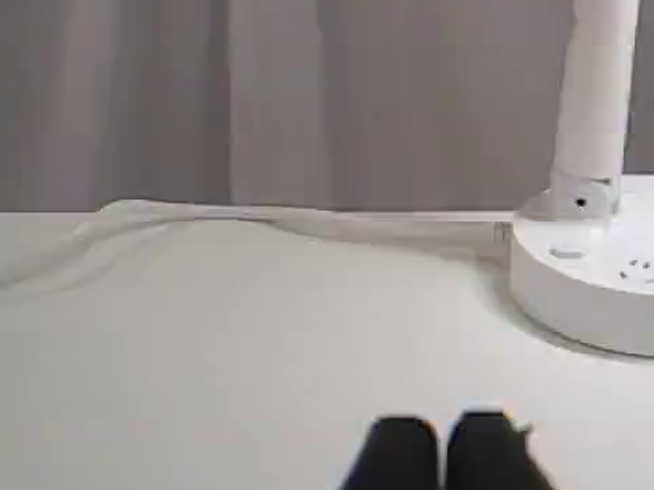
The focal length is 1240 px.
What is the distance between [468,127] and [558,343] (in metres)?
0.796

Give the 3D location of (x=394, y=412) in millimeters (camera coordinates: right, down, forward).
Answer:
(29, 70, 524)

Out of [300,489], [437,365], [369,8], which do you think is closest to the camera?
[300,489]

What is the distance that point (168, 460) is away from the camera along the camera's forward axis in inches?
19.71

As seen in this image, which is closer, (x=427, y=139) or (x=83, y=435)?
(x=83, y=435)

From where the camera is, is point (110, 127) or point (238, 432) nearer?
point (238, 432)

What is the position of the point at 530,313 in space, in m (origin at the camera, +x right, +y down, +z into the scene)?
(0.098, 0.033, 0.592)

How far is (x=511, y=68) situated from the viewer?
131.8 cm

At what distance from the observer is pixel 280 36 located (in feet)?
4.438

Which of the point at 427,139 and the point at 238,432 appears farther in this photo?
the point at 427,139

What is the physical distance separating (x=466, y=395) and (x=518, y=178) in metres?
0.849

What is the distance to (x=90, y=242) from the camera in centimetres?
69.2

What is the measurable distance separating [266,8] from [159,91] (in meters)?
0.159

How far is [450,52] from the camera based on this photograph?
1323mm

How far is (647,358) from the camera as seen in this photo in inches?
21.85

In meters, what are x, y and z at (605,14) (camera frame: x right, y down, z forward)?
(0.130, -0.108, 0.570)

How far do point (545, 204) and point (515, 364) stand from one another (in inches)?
4.38

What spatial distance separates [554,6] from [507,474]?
124.2 centimetres

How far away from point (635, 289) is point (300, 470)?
0.574ft

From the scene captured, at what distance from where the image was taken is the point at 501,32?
4.291ft

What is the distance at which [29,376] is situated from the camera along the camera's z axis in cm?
56.7

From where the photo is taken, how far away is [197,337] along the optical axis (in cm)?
59.0

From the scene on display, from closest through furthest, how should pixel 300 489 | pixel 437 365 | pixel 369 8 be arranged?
pixel 300 489 → pixel 437 365 → pixel 369 8
